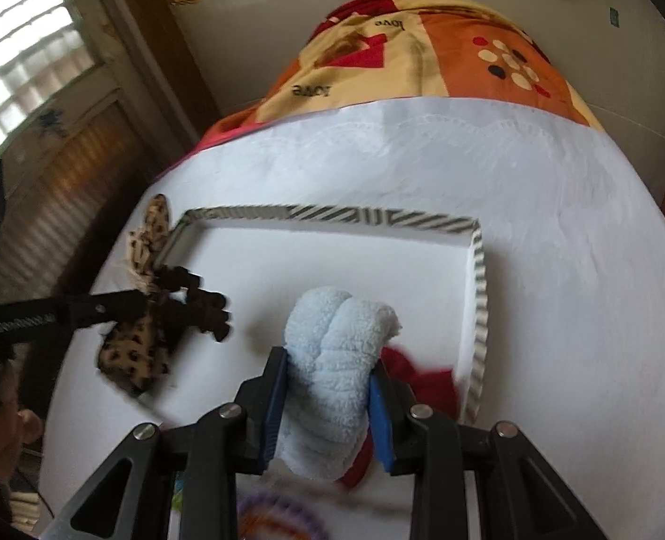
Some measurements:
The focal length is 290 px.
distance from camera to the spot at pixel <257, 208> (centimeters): 29
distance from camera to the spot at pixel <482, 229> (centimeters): 26
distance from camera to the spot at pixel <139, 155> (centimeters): 51
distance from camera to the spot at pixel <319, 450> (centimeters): 9
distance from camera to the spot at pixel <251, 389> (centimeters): 8
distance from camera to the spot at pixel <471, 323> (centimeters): 20
